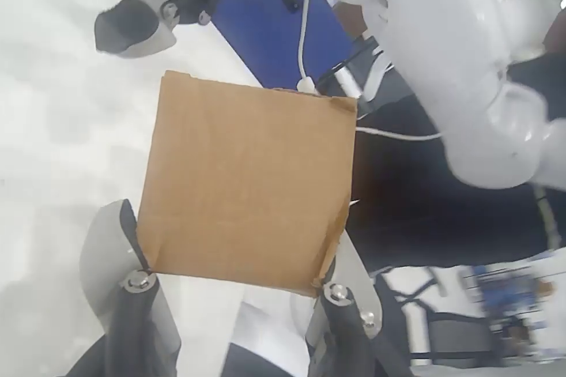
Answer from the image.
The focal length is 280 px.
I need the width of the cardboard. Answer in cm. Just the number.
7.5
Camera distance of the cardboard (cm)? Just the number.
9.8
